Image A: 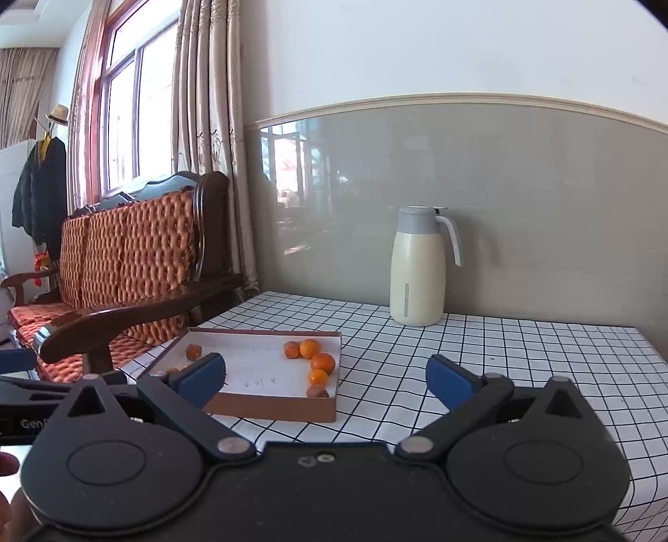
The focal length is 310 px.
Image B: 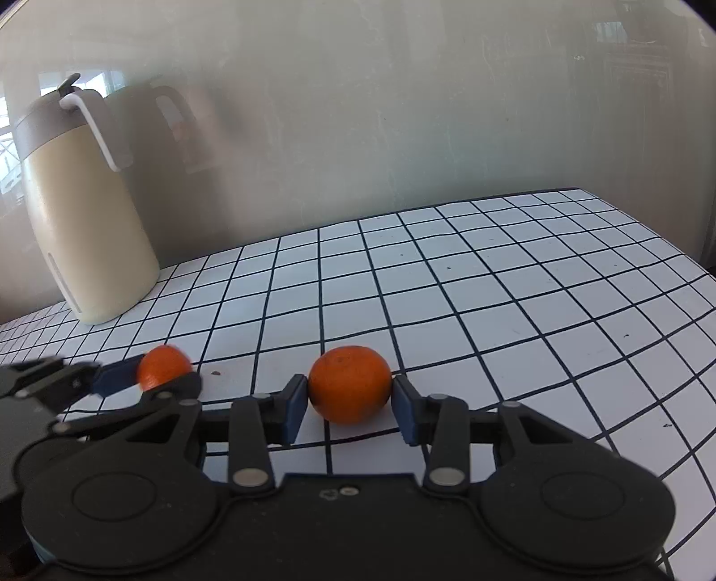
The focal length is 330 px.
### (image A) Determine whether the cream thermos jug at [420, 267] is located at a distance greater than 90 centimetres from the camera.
nope

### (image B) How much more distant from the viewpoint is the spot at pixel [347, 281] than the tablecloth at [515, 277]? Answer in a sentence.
The spot at pixel [347, 281] is more remote from the camera than the tablecloth at [515, 277] by 3.7 centimetres.

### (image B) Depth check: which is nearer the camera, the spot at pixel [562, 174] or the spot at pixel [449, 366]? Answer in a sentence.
Measured from the camera, the closer of the spot at pixel [562, 174] and the spot at pixel [449, 366] is the spot at pixel [449, 366].

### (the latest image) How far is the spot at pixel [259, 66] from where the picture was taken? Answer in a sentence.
From where the picture was taken, the spot at pixel [259, 66] is about 30.7 centimetres away.

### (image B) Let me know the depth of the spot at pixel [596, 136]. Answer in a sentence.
From the lens, the spot at pixel [596, 136] is about 36.5 centimetres away.

